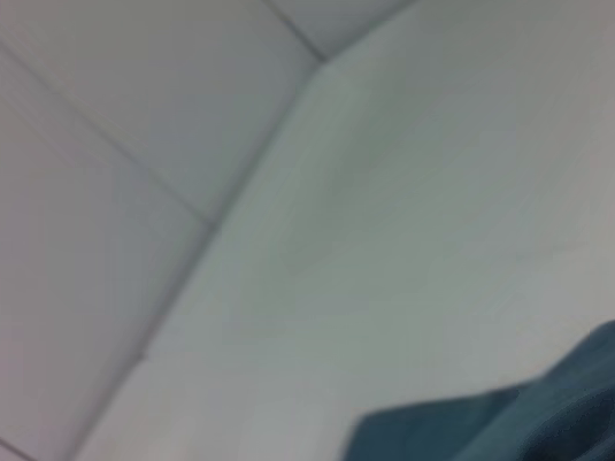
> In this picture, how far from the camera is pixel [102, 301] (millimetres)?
890 millimetres
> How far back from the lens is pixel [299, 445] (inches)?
19.2 inches
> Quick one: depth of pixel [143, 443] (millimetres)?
696 millimetres
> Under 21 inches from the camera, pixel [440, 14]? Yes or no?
No
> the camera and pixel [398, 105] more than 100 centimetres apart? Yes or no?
No
